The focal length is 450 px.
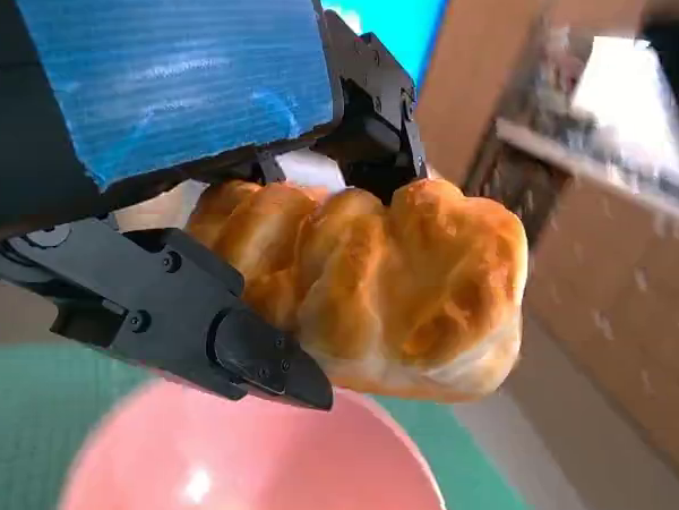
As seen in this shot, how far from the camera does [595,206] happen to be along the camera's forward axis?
7.103ft

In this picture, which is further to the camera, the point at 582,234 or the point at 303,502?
the point at 582,234

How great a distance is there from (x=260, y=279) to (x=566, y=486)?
1.722m

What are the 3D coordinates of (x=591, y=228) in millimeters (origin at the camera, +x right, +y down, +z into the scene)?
(1244, -131, 2166)

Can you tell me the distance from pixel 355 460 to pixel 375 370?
8.74 inches

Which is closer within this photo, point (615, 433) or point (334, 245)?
point (334, 245)

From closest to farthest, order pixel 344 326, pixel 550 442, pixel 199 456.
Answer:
pixel 344 326, pixel 199 456, pixel 550 442

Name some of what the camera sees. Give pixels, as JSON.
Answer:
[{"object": "bread", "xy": [402, 286]}]

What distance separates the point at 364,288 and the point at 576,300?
2.399 meters

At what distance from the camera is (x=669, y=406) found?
1.752m

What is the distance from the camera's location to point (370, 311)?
11.3 cm

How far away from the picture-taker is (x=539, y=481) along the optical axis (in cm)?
143.8

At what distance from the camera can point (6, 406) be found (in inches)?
13.03

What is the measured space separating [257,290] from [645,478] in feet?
6.745

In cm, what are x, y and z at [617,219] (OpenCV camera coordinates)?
(130.5, -16.7, 205.5)

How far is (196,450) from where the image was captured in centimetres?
29.1

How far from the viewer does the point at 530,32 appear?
2.626m

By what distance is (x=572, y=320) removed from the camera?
2199 millimetres
